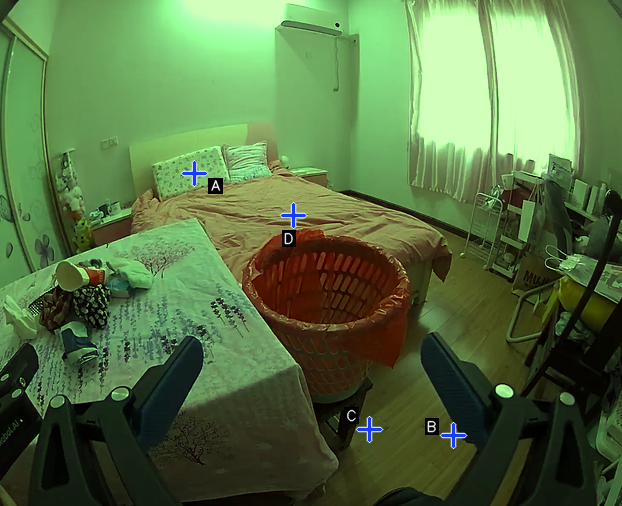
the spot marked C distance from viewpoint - 0.8 m
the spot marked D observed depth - 1.5 m
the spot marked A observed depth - 2.1 m
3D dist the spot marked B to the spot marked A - 2.5 m
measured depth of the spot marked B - 0.7 m
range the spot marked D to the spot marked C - 1.1 m
